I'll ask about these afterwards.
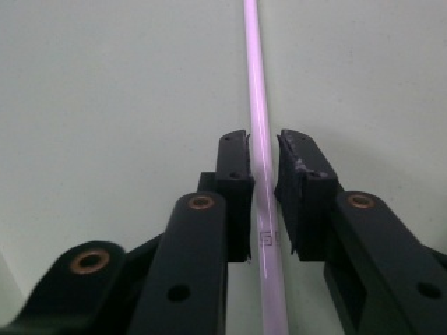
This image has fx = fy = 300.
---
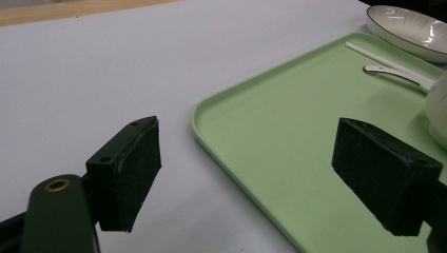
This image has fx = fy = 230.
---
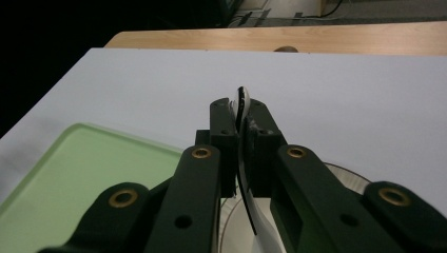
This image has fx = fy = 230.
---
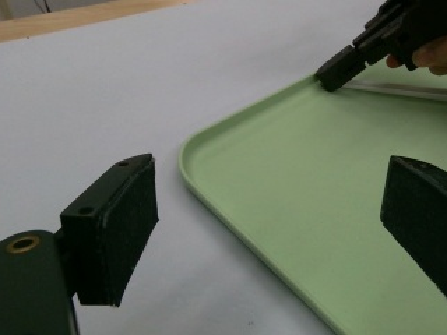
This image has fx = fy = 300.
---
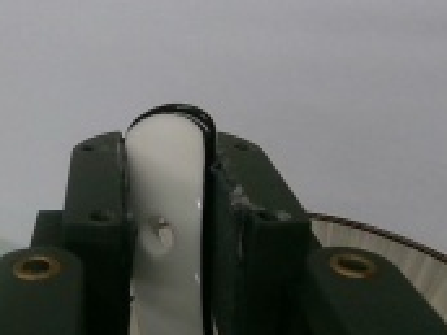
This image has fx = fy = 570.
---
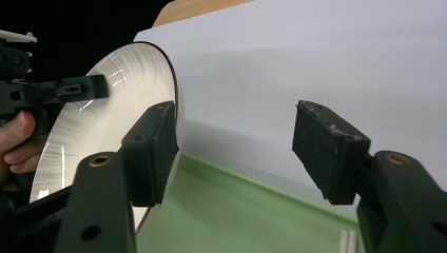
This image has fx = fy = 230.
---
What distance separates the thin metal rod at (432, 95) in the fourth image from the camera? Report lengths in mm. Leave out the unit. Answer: 299
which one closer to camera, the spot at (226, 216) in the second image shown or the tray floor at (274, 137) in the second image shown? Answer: spot at (226, 216) in the second image shown
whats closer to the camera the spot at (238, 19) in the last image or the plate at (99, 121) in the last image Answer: plate at (99, 121) in the last image
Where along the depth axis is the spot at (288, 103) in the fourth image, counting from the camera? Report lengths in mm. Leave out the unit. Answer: 277
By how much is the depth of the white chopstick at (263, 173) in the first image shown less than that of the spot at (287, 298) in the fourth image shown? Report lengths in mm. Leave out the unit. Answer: 62
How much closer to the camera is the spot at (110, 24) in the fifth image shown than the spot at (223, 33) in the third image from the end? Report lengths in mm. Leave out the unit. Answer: 122
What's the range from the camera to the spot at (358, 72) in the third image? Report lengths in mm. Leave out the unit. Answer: 315
